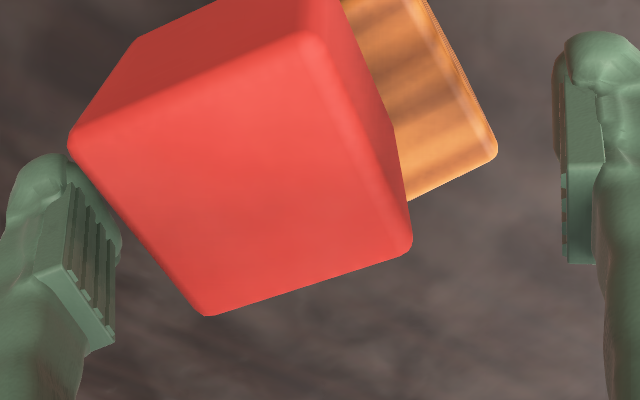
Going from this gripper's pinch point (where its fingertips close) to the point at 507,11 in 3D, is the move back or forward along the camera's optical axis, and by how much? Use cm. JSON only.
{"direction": "forward", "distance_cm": 6.5}

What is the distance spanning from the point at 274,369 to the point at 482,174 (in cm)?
14.8

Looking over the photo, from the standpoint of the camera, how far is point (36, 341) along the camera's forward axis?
9.7 cm

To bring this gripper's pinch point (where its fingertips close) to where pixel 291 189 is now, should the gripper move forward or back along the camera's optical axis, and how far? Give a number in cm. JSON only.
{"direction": "back", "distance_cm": 2.7}

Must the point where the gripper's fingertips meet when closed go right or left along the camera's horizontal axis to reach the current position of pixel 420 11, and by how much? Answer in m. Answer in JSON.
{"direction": "right", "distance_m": 0.024}

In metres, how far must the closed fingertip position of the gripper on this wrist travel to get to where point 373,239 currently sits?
0.030

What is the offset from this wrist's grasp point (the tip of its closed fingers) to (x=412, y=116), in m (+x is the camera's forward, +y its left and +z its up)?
(0.020, -0.025, 0.010)

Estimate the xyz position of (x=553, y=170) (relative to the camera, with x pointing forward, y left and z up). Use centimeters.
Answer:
(23.7, -9.2, 1.2)

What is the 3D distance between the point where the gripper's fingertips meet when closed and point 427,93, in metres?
0.036

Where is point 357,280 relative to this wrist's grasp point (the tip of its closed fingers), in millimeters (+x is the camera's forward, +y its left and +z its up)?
(137, -18, -48)

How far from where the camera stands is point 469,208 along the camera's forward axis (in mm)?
248

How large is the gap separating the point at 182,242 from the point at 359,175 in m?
0.037

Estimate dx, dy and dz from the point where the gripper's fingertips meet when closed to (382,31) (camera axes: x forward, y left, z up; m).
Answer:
(0.007, -0.016, 0.029)

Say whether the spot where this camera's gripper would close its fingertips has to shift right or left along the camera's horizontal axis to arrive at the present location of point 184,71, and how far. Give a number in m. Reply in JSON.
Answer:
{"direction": "left", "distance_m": 0.022}

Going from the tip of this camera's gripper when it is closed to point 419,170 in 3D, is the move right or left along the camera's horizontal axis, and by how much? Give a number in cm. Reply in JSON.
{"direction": "right", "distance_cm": 2.8}

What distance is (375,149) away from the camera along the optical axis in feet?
0.355

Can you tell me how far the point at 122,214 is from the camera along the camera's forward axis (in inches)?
4.42

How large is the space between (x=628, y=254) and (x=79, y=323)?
9.3cm

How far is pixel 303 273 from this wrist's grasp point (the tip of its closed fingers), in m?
0.030

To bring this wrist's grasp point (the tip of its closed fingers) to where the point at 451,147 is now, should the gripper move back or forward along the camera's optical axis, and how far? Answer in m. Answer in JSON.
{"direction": "forward", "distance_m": 0.026}
